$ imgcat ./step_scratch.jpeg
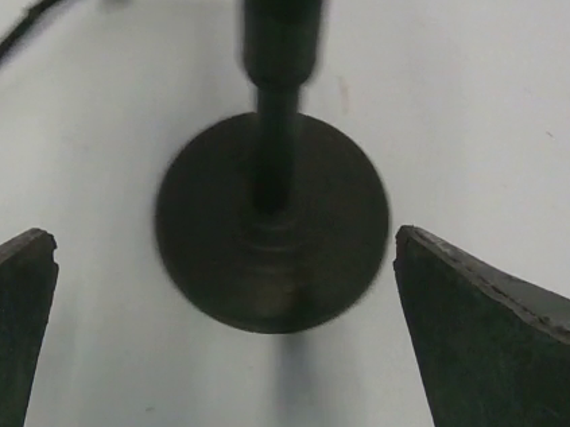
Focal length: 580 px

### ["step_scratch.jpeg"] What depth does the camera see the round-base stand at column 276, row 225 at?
25.7 cm

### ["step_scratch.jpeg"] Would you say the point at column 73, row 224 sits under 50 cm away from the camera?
Yes

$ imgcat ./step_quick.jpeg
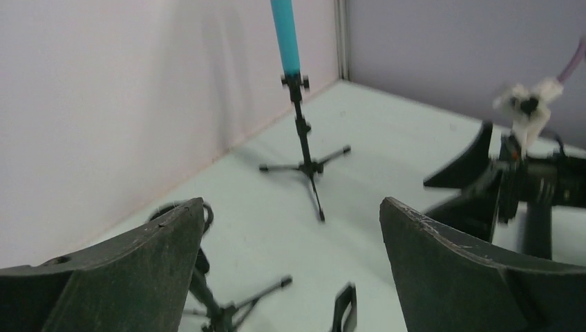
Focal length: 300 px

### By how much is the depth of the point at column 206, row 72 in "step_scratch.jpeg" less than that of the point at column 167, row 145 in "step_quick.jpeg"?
35.0 cm

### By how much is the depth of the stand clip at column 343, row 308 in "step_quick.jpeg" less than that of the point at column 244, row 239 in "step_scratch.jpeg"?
3.5 cm

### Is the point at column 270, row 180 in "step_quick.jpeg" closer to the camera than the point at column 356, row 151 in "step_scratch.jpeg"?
No

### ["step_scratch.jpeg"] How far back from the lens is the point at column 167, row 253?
25.8 cm

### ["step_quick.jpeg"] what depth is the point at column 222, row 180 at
69.0 cm

